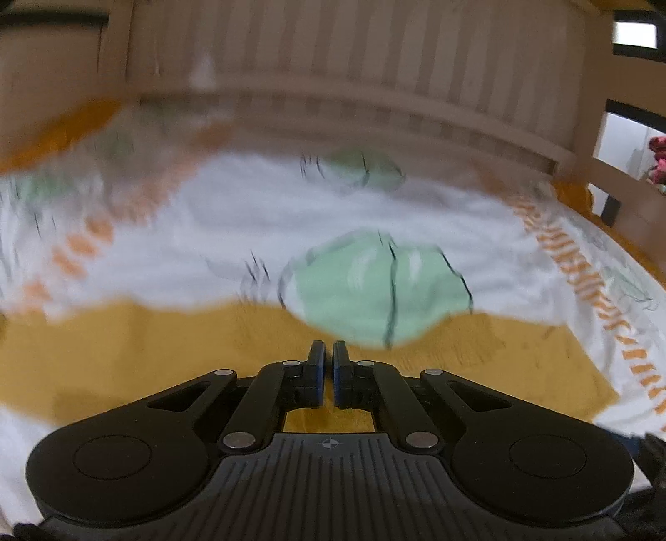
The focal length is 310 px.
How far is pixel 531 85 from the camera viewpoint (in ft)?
2.62

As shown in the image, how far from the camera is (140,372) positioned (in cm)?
19.9

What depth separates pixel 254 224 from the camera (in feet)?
1.42

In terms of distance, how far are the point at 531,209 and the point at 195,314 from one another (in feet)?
2.51

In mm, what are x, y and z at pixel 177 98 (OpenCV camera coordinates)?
(-533, -628, 849)

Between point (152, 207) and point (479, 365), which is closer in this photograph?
point (479, 365)

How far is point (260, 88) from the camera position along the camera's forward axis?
84.9 centimetres

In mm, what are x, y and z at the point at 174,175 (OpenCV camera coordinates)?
(-321, -212, 556)

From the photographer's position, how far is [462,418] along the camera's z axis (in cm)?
6.6

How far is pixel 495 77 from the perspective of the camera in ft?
2.66

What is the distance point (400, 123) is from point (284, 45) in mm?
476

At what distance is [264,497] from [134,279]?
1.076ft

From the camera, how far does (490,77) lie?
813mm

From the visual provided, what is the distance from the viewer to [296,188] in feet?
1.88

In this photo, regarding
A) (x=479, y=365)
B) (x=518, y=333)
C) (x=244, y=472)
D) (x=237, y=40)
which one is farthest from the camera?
(x=237, y=40)

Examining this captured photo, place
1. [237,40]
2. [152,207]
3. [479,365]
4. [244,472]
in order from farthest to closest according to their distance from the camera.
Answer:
[237,40]
[152,207]
[479,365]
[244,472]

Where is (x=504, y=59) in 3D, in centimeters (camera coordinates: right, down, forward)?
(62.6, -78.3, 76.5)

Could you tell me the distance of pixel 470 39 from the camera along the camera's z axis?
74.3 centimetres

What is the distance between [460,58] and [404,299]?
965 millimetres

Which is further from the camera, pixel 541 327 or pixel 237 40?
pixel 237 40

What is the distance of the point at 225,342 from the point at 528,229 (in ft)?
2.09

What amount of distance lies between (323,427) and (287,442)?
0.14 metres

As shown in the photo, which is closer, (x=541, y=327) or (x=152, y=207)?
(x=541, y=327)
